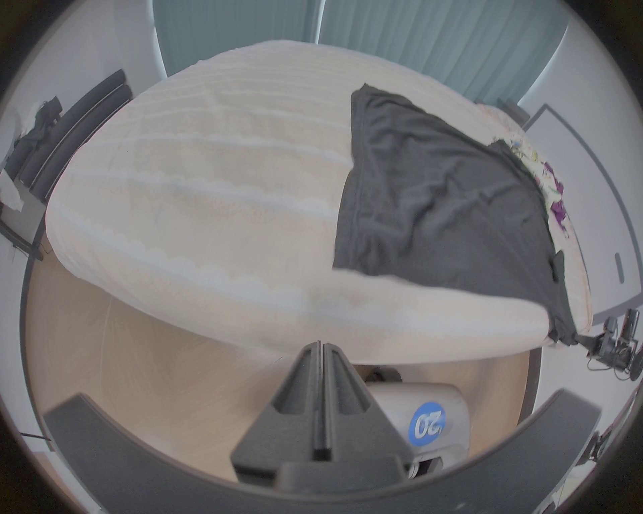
What's the depth to the spot at (x=409, y=170), in centimeters? Return JSON.
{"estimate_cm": 17.8}

Depth reading at the spot at (x=372, y=200), in centimeters? Return JSON.
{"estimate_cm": 15.0}

Estimate the distance between the camera and the spot at (x=417, y=174). (in centimeters) Return JSON.
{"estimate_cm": 17.8}

From where this photo was taken, how far away is the spot at (x=365, y=214), in centimeters? Return JSON.
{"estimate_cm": 14.4}

Need to know if the spot at (x=390, y=143) is further from the camera than the spot at (x=278, y=338). Return JSON.
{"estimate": true}

How far is the spot at (x=390, y=143) from the spot at (x=409, y=170), in centimeters? Return JSON.
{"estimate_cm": 5.3}

Estimate the distance between the camera and the spot at (x=331, y=248). (in centimeters) Return JSON.
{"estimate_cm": 13.3}

